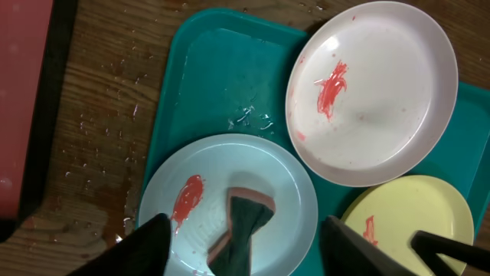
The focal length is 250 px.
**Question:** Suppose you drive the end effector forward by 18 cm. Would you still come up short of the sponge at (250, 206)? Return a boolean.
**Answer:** false

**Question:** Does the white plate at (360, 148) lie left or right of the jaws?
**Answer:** right

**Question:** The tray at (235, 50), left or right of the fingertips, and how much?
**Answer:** 1 cm left

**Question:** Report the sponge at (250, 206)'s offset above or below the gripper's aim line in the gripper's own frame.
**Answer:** 10 cm down

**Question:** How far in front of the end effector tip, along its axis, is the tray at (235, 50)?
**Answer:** approximately 19 cm

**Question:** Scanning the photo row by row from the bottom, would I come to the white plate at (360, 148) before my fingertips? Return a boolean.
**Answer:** false

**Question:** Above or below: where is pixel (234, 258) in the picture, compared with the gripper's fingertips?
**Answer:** below

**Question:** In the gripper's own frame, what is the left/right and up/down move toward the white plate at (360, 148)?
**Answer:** 13 cm right, then 6 cm down

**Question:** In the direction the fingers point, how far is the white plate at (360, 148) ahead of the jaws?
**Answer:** approximately 18 cm

